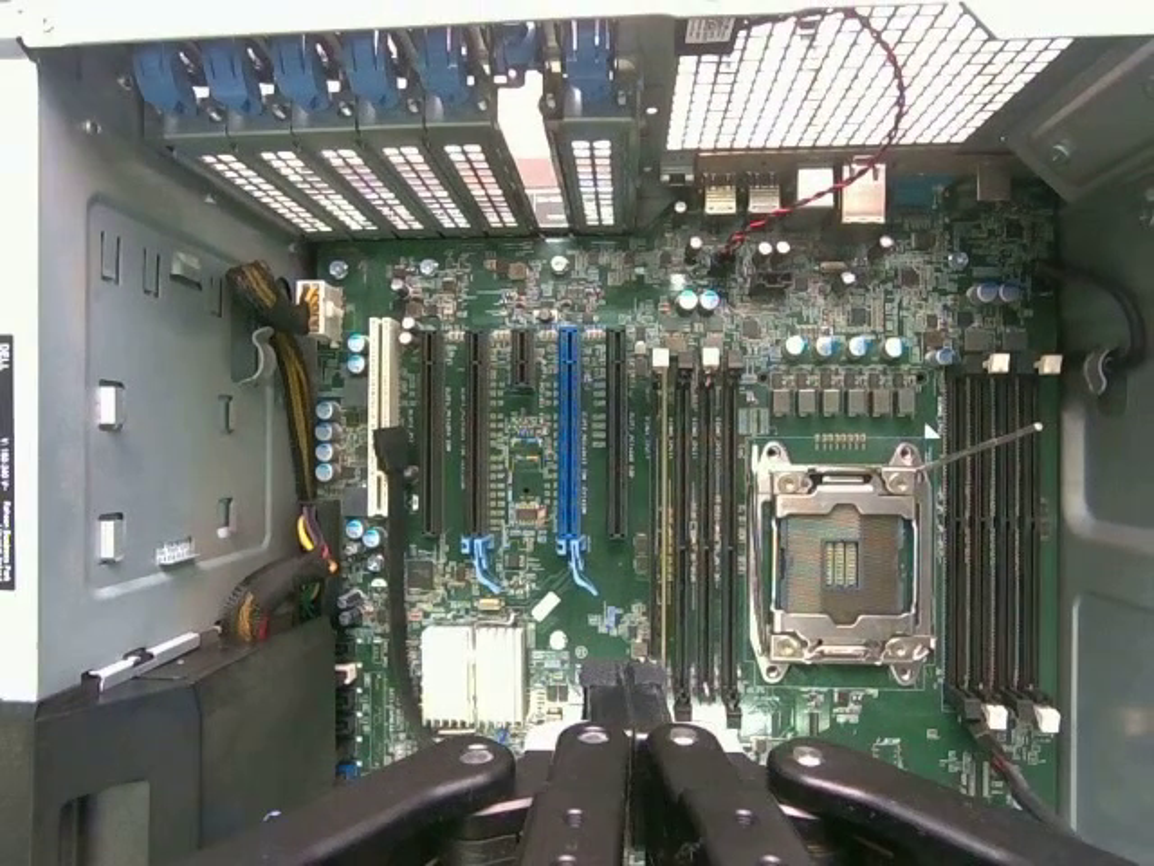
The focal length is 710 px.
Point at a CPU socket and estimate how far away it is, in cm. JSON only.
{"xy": [839, 569], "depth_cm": 30.2}
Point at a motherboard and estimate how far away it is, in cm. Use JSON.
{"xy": [682, 433], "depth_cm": 30.7}
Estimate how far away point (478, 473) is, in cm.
30.9
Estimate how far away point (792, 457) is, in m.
0.30
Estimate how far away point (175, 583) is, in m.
0.23
